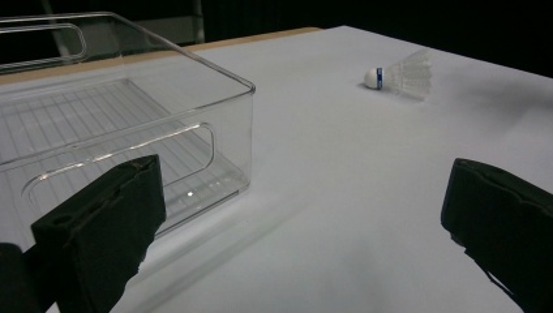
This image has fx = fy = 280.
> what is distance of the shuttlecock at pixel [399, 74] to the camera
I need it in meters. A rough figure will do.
It's about 0.38 meters away.
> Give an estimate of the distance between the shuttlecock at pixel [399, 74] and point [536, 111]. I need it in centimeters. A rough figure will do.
About 18 centimeters apart.
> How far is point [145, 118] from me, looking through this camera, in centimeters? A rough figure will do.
I'd say 28 centimeters.
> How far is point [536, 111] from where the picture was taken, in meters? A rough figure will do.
Approximately 0.37 meters.
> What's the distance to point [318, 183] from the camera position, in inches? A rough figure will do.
Its depth is about 9 inches.
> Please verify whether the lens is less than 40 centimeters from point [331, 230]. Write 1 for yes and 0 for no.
1
